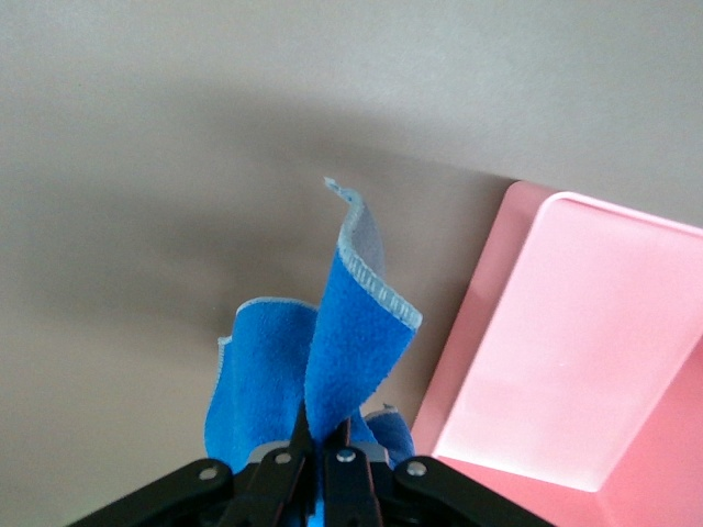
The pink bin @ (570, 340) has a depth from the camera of 15.7 in.
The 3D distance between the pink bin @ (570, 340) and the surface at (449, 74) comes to 10.4 in.
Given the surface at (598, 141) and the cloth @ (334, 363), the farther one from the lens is the surface at (598, 141).
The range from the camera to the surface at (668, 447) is 15.6 in.
